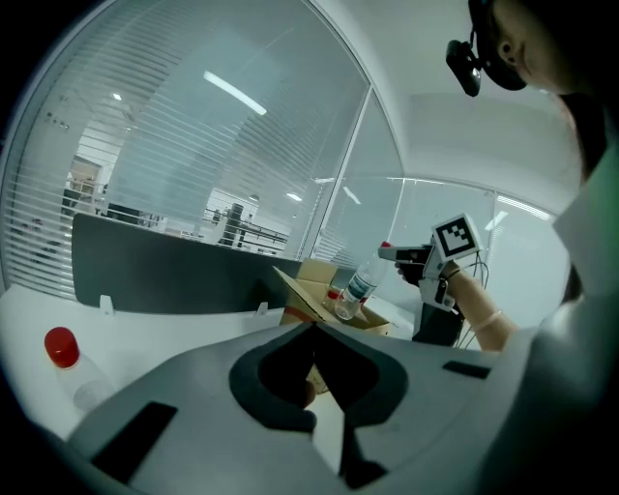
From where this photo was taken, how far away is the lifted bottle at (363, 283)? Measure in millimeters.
321 mm
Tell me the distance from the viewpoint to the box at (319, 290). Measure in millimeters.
594 mm
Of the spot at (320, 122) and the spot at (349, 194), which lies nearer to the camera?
the spot at (320, 122)
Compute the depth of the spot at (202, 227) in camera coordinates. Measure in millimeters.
406 mm
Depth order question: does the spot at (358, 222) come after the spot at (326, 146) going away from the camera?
yes
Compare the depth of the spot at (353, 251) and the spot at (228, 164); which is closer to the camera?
the spot at (228, 164)
